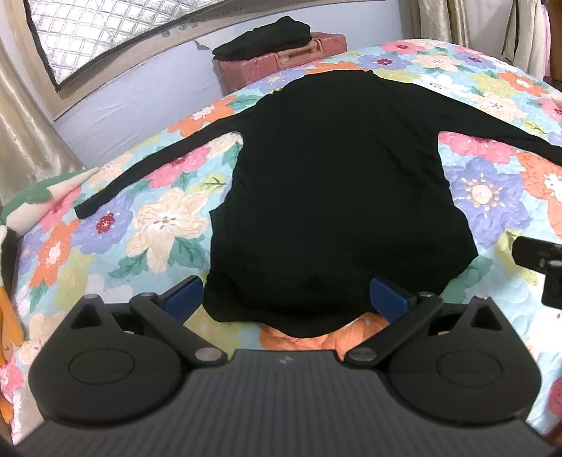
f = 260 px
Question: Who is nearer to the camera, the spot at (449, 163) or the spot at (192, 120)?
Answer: The spot at (449, 163), by the look of it.

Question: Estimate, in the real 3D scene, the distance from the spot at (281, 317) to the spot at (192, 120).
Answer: Around 54.9 centimeters, point to point.

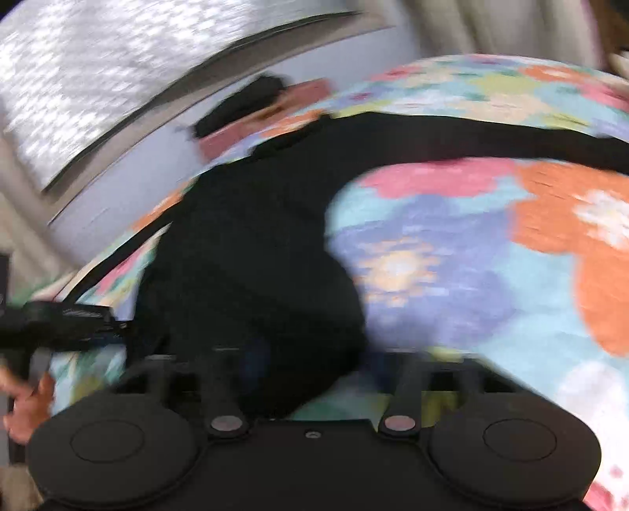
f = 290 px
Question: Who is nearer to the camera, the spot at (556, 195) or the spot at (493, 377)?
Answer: The spot at (493, 377), by the look of it.

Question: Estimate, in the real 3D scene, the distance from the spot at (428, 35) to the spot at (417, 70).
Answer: Around 72.1 centimeters, point to point.

